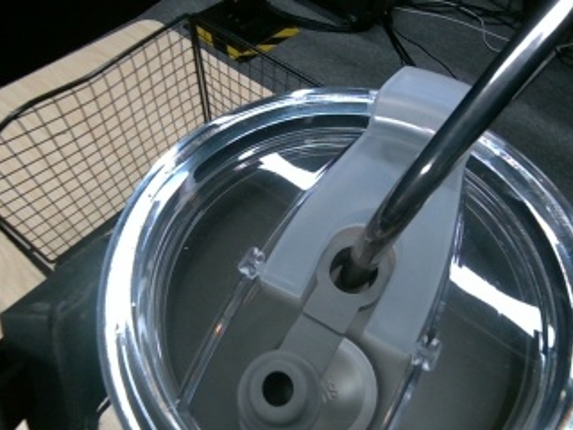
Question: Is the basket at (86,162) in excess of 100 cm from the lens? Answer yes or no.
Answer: no

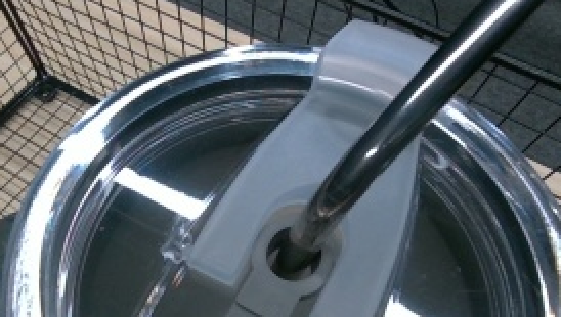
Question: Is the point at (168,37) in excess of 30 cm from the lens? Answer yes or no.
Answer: yes

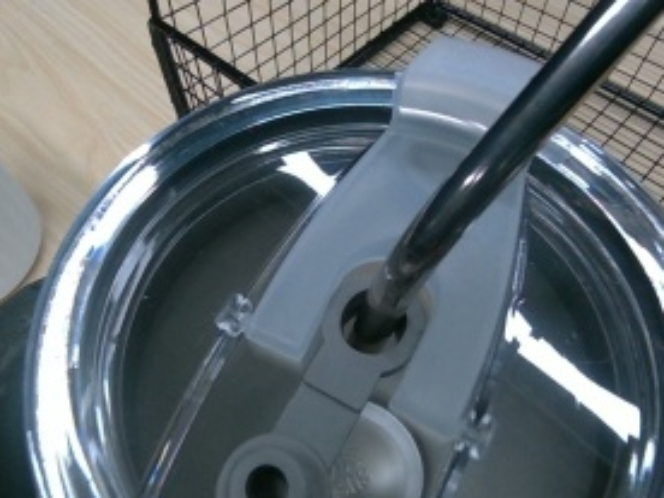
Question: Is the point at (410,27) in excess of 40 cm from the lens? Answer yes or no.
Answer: no

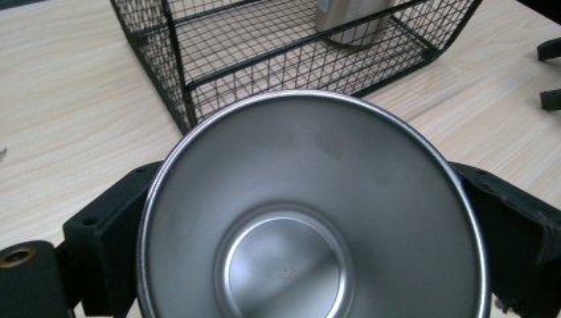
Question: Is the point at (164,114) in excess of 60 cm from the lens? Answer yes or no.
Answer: no

